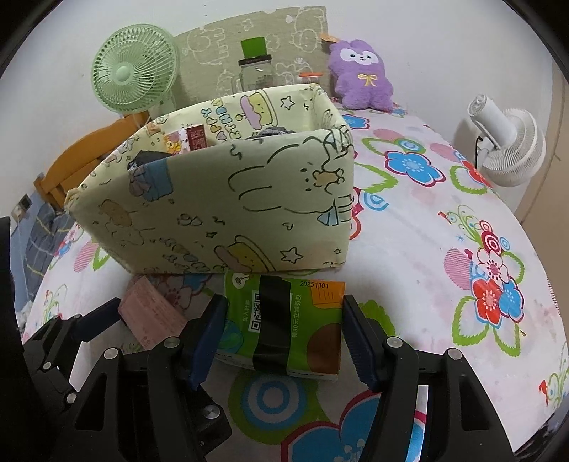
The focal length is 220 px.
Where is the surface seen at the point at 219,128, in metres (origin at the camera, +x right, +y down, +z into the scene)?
(-0.068, -0.123, 0.206)

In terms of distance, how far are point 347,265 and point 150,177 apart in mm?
135

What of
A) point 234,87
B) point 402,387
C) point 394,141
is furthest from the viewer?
point 234,87

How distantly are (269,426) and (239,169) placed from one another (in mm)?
132

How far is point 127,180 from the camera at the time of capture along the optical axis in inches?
3.48

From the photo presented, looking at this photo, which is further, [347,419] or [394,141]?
[394,141]

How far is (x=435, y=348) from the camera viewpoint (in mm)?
100

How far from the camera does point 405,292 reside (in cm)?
12.9

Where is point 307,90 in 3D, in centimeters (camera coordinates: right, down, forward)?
(2.4, -14.9, 17.5)

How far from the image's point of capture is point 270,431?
0.087 meters

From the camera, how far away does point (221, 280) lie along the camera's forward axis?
0.516 ft

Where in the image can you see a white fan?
(509, 146)

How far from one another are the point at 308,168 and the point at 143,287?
0.152 metres

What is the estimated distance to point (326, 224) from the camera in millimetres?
114

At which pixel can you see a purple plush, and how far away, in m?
(359, 75), 0.344 m

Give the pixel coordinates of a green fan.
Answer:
(132,71)

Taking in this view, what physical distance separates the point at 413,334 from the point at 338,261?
2.76 inches

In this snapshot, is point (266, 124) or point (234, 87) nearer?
point (266, 124)

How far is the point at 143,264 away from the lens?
0.150m

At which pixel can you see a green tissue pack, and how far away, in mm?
(285, 323), 106 mm

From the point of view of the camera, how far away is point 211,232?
4.73 inches

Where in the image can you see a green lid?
(254, 47)
